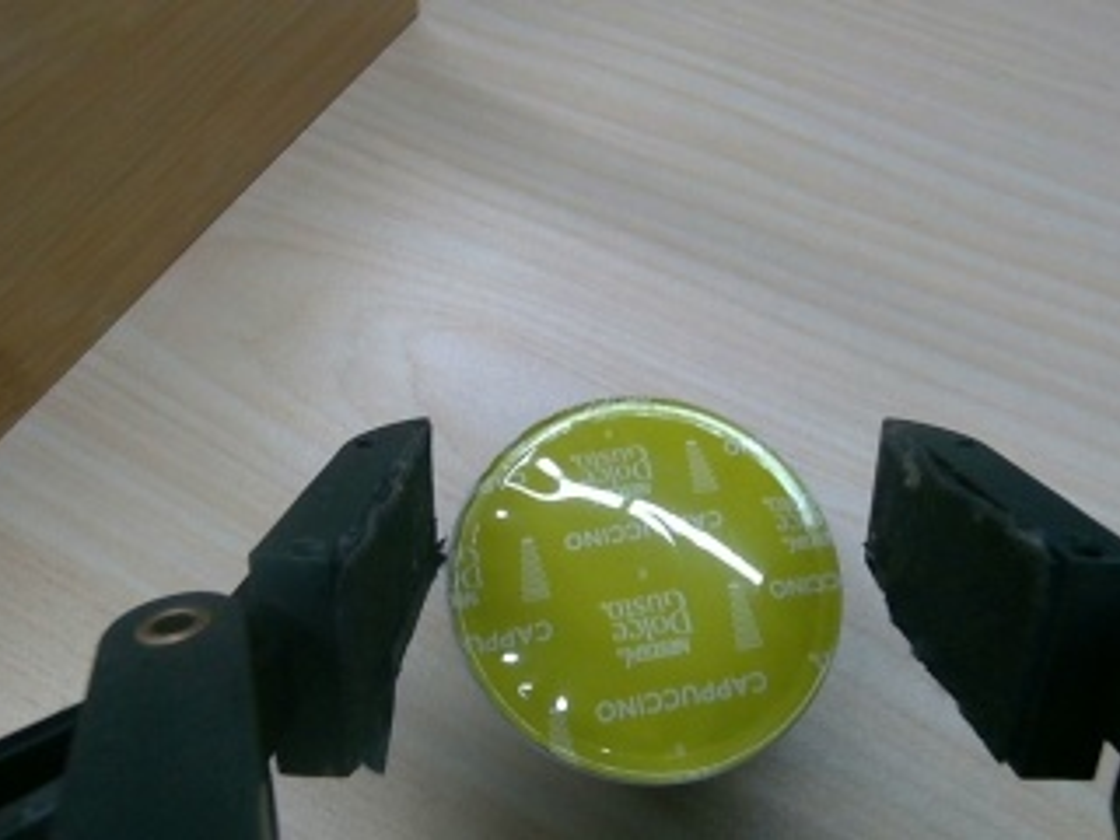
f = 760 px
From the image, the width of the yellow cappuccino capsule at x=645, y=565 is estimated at 4.3 cm.
